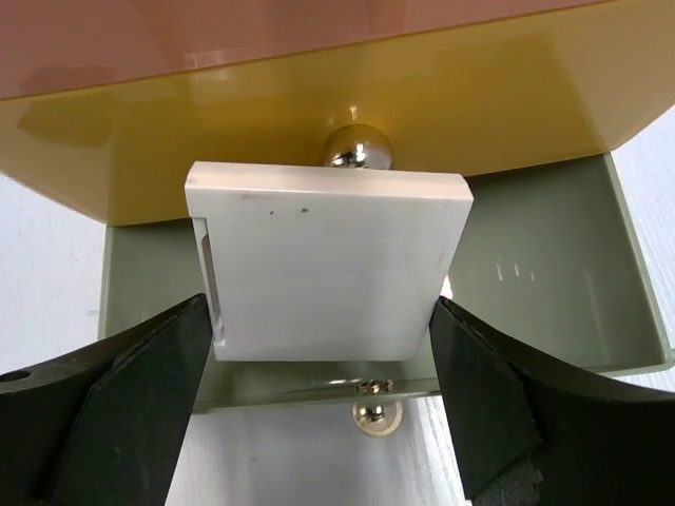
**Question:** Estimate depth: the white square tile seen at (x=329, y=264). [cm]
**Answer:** I'd estimate 12.2 cm.

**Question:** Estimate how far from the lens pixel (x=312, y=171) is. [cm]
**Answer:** I'd estimate 11.0 cm.

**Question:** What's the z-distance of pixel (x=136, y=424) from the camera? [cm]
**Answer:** I'd estimate 9.4 cm.

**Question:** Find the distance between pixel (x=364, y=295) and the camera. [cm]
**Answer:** About 13.1 cm.

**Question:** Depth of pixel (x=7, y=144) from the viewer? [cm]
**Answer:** Looks like 11.5 cm.

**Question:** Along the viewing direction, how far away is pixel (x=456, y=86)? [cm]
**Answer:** Estimated at 11.1 cm.

